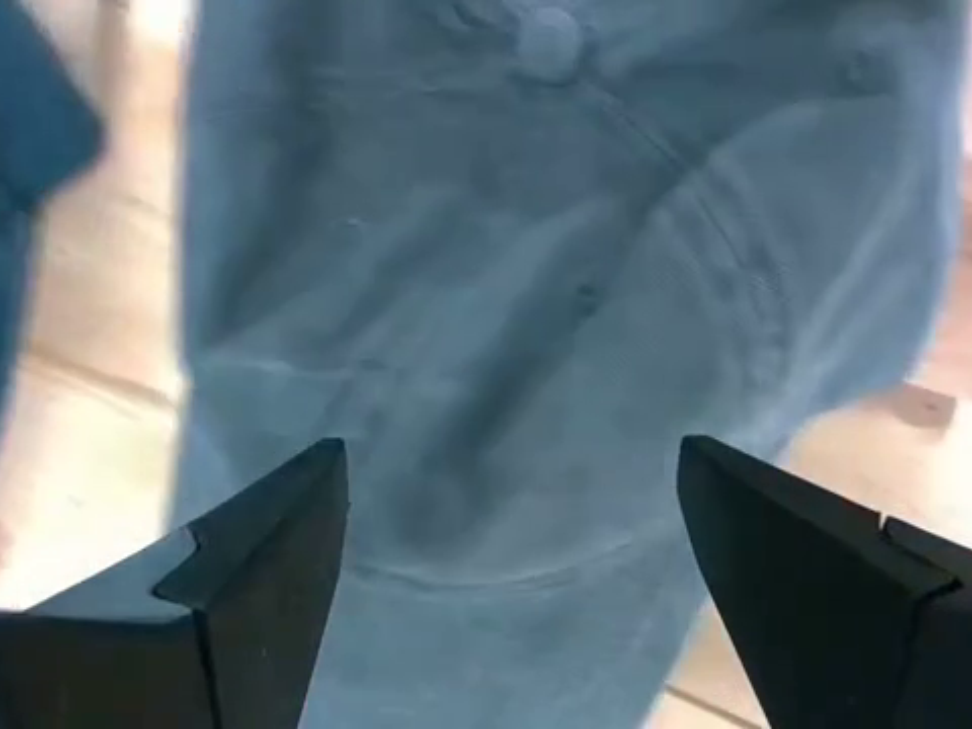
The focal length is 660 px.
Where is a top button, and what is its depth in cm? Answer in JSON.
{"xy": [547, 43], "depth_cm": 16.1}
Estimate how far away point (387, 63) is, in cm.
16.7
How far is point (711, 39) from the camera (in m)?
0.155
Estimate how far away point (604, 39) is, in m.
0.158
